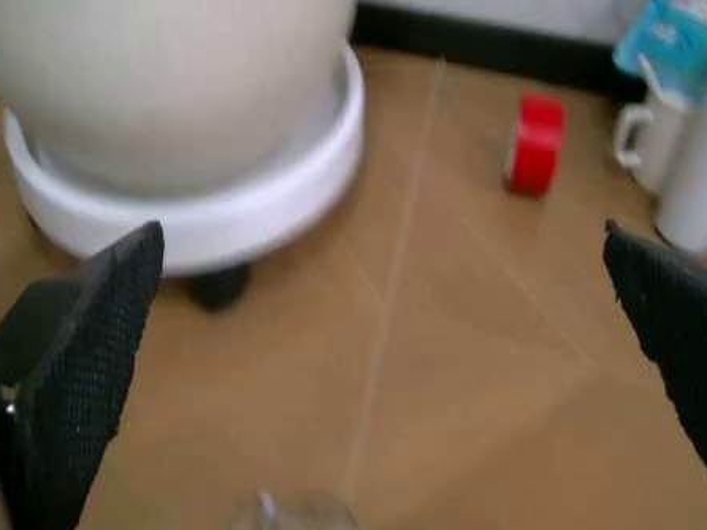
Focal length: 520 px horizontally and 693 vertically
[request] For this image, determine the depth of pixel (72, 221). Use cm. Digits only.
[reply] 47.2
[request] how far pixel (187, 232) from the white plant pot located at (143, 19)
Use cm. Digits only.
[reply] 15.3
[request] What's the distance from my viewpoint to the white plant pot located at (143, 19)? Use cm. Digits only.
[reply] 35.2
[request] What's the distance from my viewpoint to pixel (198, 510)? Use cm. Digits only.
[reply] 42.9
[request] Please tell me the depth of pixel (187, 232) as seen from the camera. Use cm. Digits only.
[reply] 46.0
[request] Depth to pixel (324, 159), please. Use cm. Digits only.
[reply] 49.0
